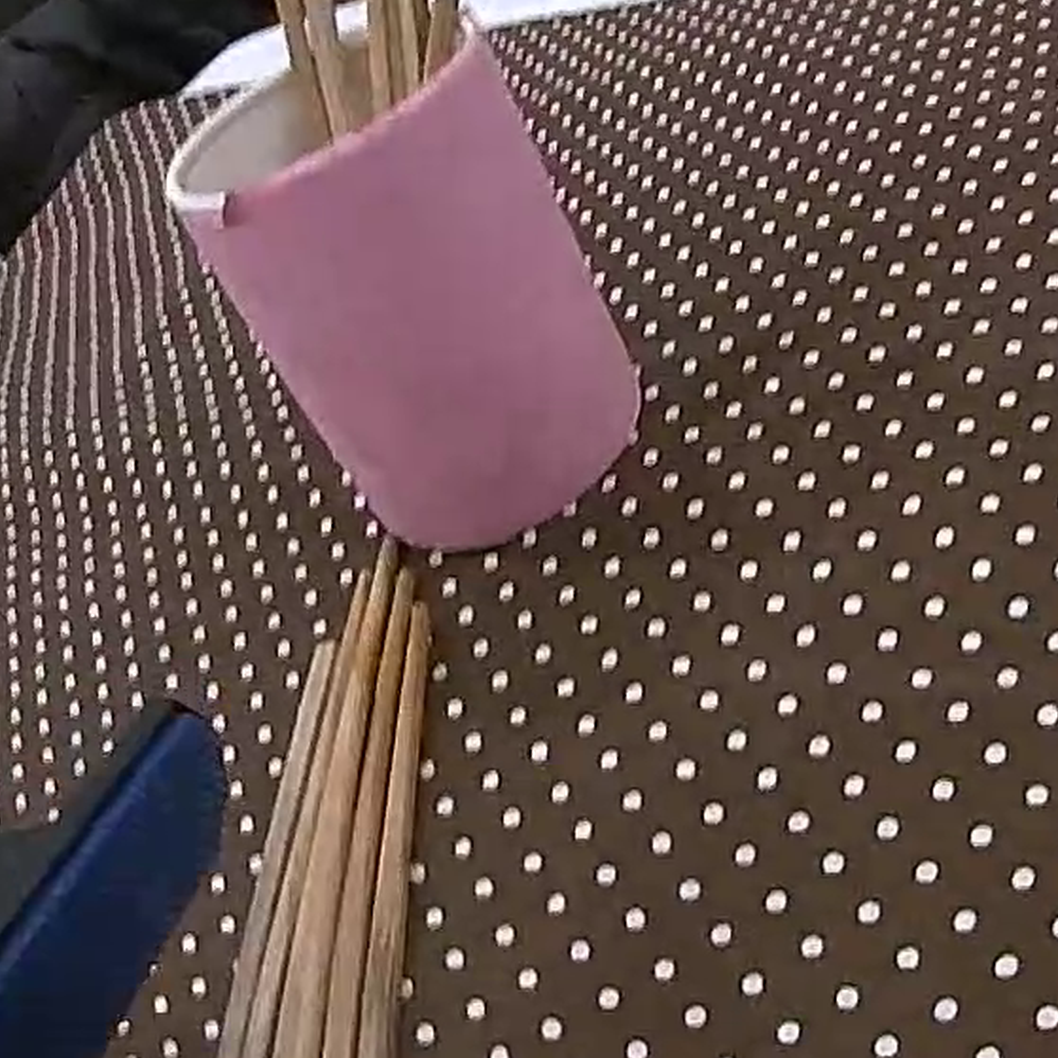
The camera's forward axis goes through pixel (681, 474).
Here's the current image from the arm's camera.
Relative to the camera, where is the cup? Axes are x right, y down, z forward; units are cm.
=> (-5.9, -1.6, 23.9)
